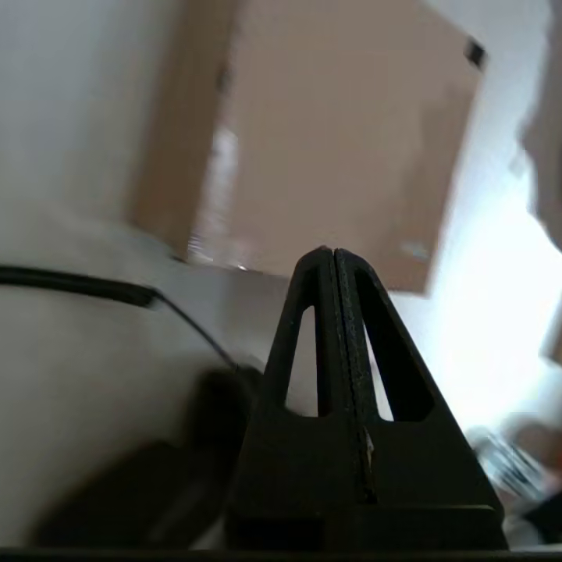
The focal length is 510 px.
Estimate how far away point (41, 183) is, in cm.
50.9
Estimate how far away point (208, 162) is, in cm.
45.4
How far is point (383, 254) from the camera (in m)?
0.598
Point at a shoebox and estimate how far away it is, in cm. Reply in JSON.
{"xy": [327, 140], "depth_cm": 51.3}
